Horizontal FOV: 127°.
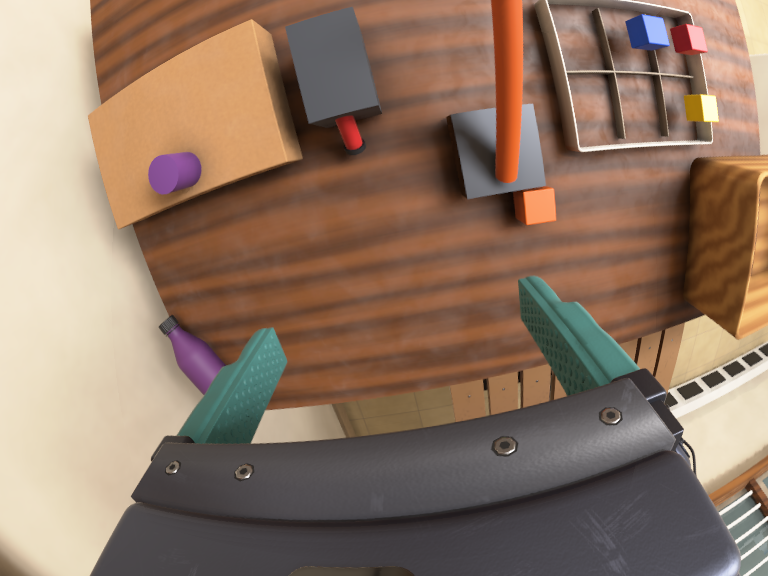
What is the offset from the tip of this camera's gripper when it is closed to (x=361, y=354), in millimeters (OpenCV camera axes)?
(-39, 85, 370)

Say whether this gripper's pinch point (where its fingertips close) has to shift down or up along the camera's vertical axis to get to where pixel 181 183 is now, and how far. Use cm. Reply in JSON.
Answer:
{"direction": "up", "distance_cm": 13.0}

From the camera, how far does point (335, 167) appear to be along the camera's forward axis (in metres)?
0.415

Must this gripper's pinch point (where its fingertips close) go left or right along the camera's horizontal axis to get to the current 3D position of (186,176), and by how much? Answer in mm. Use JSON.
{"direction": "left", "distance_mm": 223}

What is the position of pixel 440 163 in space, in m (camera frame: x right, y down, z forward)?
(0.070, -0.154, 0.408)

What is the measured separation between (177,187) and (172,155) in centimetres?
3.6

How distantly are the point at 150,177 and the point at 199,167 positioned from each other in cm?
6.1

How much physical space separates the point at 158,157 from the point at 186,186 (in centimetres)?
5.1

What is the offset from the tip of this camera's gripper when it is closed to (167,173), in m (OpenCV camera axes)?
(-0.236, -0.138, 0.156)

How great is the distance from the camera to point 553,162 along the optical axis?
0.398m

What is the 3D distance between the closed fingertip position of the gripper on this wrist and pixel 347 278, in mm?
328

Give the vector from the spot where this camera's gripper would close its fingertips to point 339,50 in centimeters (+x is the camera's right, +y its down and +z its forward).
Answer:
(-4.8, -24.5, 12.8)

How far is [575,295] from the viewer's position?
47.0cm

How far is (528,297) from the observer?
0.129 metres

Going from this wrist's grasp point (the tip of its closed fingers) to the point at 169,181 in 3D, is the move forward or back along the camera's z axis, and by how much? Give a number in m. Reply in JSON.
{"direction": "forward", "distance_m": 0.160}

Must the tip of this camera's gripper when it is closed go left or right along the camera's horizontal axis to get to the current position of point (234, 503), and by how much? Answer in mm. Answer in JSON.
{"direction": "left", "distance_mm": 33}

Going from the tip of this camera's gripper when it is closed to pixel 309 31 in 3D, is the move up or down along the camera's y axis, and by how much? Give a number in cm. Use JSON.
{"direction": "up", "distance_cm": 26.7}

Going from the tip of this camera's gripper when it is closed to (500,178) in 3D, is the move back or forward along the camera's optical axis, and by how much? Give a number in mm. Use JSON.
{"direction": "forward", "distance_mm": 211}

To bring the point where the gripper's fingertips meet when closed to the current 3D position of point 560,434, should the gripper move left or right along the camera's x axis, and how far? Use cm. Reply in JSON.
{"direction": "right", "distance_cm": 2.6}

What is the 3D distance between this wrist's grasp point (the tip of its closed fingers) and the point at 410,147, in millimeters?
314
